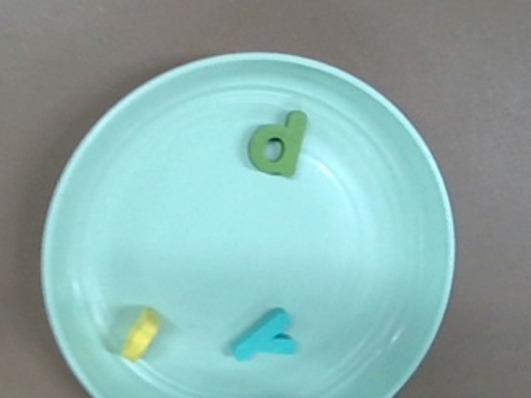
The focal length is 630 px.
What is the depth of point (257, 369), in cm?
33.0
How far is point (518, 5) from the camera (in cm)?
32.1
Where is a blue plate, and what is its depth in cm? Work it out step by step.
Position in the image: (168, 223)
Opposite edges: (43, 256), (453, 256)
Size in the image = 453 - 43 = 410 px
Physical size: about 19.8 cm
Depth = focal length * physical size / size in the image = 630 * 19.8 / 410 = 30.4 cm
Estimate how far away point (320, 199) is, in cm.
31.9
